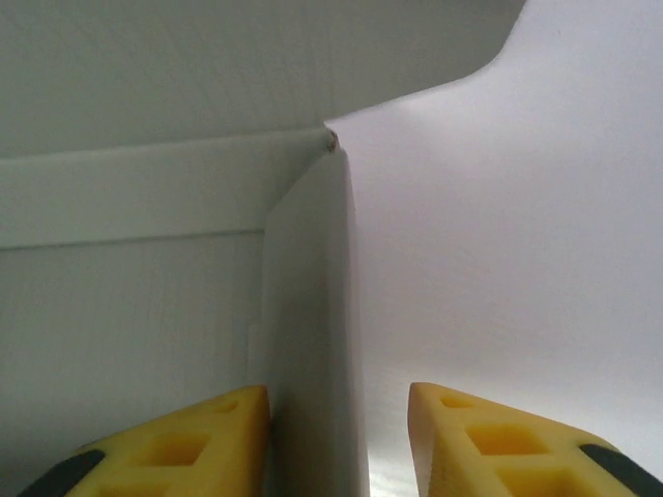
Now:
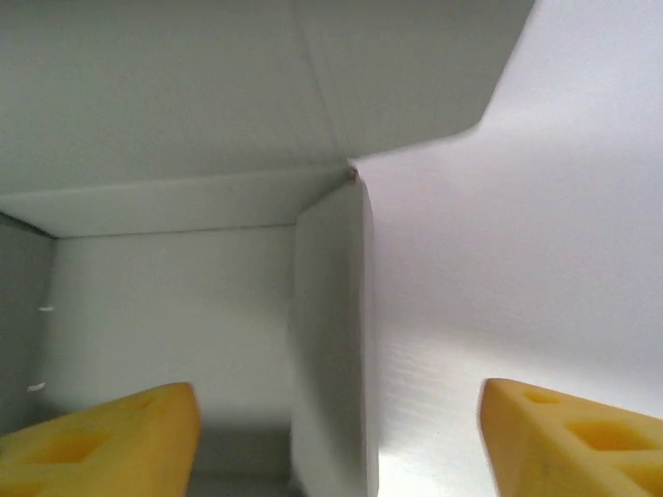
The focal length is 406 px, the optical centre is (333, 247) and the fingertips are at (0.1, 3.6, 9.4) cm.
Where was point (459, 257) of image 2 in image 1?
[453, 259]
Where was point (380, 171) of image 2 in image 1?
[364, 144]
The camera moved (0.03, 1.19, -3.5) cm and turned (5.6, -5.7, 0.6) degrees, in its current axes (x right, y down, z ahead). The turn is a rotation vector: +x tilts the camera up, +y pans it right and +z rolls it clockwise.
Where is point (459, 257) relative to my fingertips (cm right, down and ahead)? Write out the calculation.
Same point in image 1: (453, 259)
Lens distortion: small
With the camera's turn undone = (453, 259) rotated by (-5.6, 5.7, -0.6) degrees = (500, 299)
Disparity in y = 299 − 257 = 42 px
Pixels from centre = 299 − 247 = 52 px
Depth = (focal length × move down − pixels from centre × move ahead) ÷ disparity = (406 × 1.19 − 52 × (-3.5)) ÷ 42 = (483.14 − (-182)) ÷ 42 = 665.14 ÷ 42 = 15.8 cm
Right of the camera = (x − centre x) × depth ÷ focal length = (459 − 333) × 15.8 ÷ 406 = 4.9 cm
Down from the camera = (y − centre y) × depth ÷ focal length = (257 − 247) × 15.8 ÷ 406 = 0.4 cm
From the fingertips = (right, down, depth) − fingertips = (4.9, 0.4, 15.8) − (0.1, 3.6, 9.4) = (4.8, -3.2, 6.4) cm
Would closing now pinch that exact spot? no
